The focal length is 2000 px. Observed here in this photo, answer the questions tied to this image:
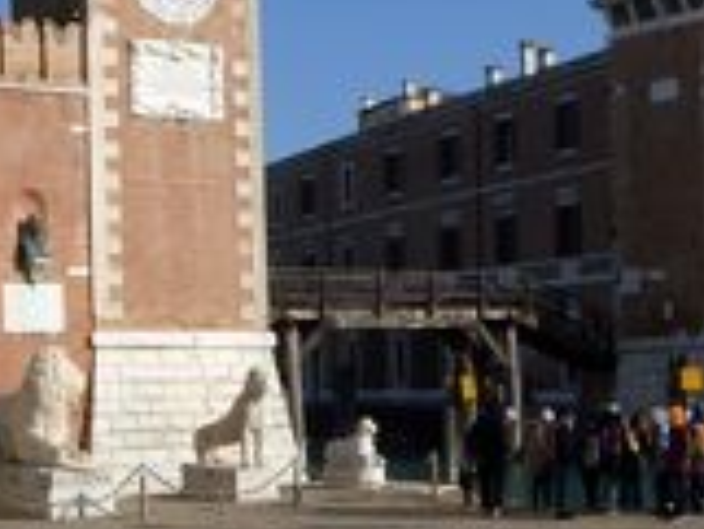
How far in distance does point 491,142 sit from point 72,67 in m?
27.1

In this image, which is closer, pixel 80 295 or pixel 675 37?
pixel 80 295

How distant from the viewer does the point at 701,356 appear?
139ft

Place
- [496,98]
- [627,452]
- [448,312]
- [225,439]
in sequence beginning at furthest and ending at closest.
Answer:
[496,98], [448,312], [225,439], [627,452]

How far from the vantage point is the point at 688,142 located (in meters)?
43.0

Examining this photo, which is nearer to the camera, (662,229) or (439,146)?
(662,229)

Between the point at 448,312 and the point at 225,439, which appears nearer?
the point at 225,439

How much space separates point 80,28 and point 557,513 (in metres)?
10.6

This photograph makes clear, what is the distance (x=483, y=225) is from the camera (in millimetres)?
54160

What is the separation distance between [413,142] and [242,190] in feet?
96.7

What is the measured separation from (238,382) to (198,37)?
512 centimetres

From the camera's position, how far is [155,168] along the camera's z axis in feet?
95.2

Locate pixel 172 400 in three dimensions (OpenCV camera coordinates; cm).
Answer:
(-256, 193, 2888)

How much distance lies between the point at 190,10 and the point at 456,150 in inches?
1068

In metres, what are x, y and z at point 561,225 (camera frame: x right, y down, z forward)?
(5.30, -1.00, 50.31)

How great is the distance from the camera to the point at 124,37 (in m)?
28.9

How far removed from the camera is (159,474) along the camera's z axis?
1115 inches

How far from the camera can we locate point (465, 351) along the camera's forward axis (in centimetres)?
4541

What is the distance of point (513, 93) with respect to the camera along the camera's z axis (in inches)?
2109

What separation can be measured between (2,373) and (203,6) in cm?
621

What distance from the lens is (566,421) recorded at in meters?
24.0

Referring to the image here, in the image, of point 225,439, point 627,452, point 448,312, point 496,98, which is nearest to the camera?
point 627,452

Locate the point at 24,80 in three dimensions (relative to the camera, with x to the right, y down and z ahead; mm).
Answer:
(-4582, -2576, 28100)
